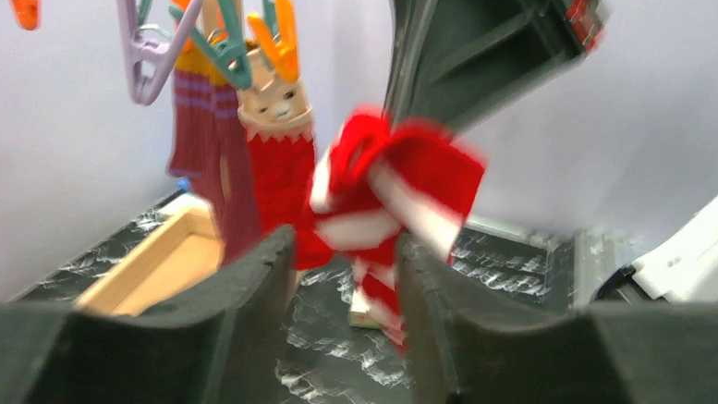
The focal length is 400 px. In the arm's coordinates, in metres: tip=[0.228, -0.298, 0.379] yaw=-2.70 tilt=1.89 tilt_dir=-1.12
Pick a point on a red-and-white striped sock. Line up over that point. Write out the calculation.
Red-and-white striped sock: at (395, 179)
Where the gripper would land: (343, 233)
Gap right in the image ≈ 0.018 m
Gap up in the image ≈ -0.005 m (measured in the arm's xy plane; from this camera angle, the point appears above the landing spot)
Image right, in the arm's axes = (cos(yaw), sin(yaw)) = (cos(-2.70), sin(-2.70)) = (-0.904, -0.427)
Image up, in the arm's axes = (-sin(yaw), cos(yaw)) = (0.427, -0.904)
Move = gap right * image right + gap up * image up = 0.018 * (-0.904, -0.427) + (-0.005) * (0.427, -0.904) = (-0.018, -0.003) m
Target = tip + move = (0.228, -0.298) + (-0.018, -0.003) = (0.210, -0.301) m
Length of the move = sqrt((-0.018)^2 + (-0.003)^2) = 0.018 m
Already lined up (within 0.02 m)? 0.018 < 0.02, so yes
